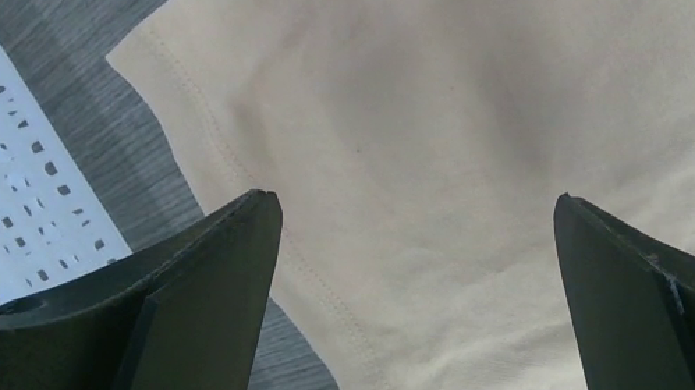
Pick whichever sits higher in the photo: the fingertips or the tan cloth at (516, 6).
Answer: the tan cloth at (516, 6)
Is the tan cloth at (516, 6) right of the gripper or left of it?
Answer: right
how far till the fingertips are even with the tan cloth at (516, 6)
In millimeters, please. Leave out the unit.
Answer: 46
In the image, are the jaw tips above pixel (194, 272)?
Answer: yes
